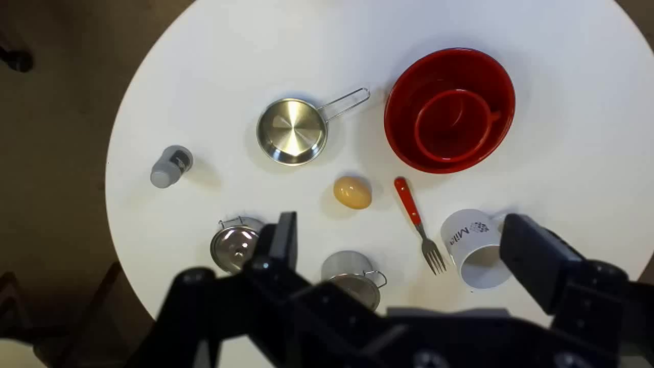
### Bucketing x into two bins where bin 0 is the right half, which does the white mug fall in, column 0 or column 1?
column 0

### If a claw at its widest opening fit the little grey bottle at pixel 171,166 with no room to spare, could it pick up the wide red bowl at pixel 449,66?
no

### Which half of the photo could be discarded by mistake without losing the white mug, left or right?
left

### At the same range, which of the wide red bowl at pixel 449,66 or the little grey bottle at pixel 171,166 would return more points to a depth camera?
the wide red bowl

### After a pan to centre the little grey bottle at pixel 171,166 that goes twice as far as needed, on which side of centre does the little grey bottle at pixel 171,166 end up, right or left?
right

